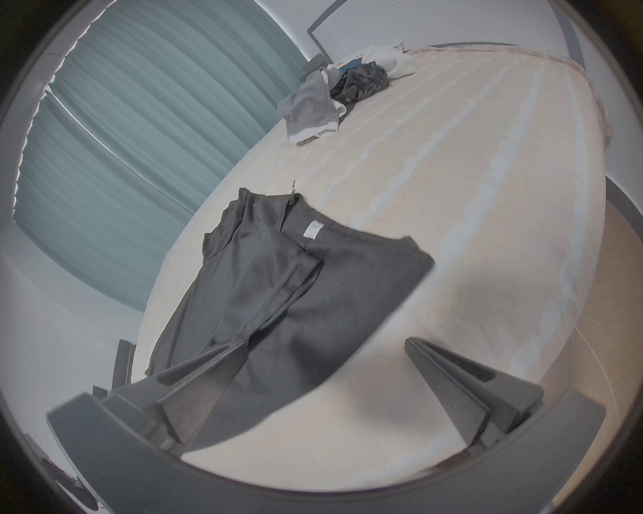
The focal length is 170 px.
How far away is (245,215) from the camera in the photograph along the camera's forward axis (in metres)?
0.272

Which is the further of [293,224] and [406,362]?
[293,224]

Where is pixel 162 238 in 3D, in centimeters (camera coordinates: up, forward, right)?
(18.3, 134.1, -156.7)

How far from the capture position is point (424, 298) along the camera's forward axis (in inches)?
3.66

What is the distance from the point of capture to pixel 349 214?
0.541 feet

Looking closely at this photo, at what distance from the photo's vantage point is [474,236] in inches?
3.53

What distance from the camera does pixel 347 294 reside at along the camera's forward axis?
0.115 m

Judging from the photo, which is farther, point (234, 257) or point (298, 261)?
point (234, 257)

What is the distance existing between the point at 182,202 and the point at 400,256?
1.817 metres

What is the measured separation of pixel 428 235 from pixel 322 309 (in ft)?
0.298

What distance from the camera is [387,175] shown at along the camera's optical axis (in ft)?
0.532

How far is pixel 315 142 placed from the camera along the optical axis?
33.0cm

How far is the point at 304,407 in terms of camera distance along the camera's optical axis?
3.84 inches

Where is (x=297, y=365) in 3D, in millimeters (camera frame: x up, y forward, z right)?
(-77, 111, -17)

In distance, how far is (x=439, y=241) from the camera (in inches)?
4.05

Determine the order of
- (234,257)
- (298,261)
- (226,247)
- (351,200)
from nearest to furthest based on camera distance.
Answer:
(298,261) → (351,200) → (234,257) → (226,247)

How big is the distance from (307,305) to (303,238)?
72mm

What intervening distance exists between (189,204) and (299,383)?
178.8cm

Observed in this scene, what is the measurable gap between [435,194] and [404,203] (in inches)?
1.04

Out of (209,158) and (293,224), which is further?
(209,158)

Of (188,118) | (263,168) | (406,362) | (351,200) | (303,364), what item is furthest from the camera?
(188,118)

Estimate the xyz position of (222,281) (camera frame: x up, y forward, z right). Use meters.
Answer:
(-0.037, 0.242, -0.151)

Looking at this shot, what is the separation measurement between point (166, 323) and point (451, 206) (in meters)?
0.619
